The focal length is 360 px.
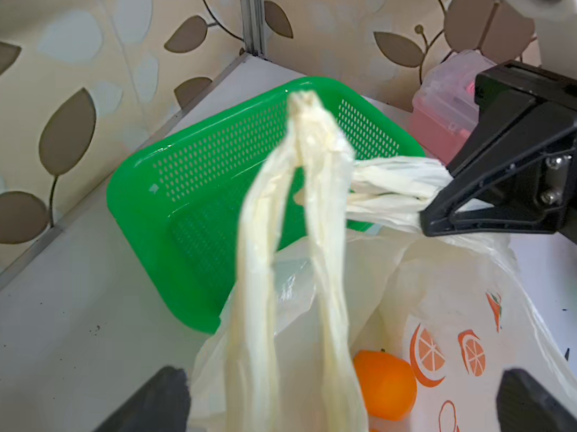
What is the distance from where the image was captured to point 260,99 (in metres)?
0.55

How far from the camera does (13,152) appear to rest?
48.9cm

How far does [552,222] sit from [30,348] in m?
0.53

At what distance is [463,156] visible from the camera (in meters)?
0.17

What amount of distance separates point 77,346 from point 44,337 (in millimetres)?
40

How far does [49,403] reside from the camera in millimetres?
436

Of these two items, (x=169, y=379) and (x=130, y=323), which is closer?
(x=169, y=379)

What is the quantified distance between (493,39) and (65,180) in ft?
2.35

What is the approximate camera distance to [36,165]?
0.52 meters

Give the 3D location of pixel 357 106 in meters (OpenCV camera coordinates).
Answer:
(0.112, -0.164, 0.552)

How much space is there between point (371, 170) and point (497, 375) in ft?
0.48

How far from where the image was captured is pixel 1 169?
0.48m

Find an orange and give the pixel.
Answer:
[383,392]

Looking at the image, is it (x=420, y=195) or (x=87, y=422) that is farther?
(x=87, y=422)

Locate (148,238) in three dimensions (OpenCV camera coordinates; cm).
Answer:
(-16.0, 2.2, 46.2)

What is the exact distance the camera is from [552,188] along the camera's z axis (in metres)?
0.17

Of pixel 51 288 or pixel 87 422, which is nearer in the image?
pixel 87 422

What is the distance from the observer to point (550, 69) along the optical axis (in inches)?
6.72
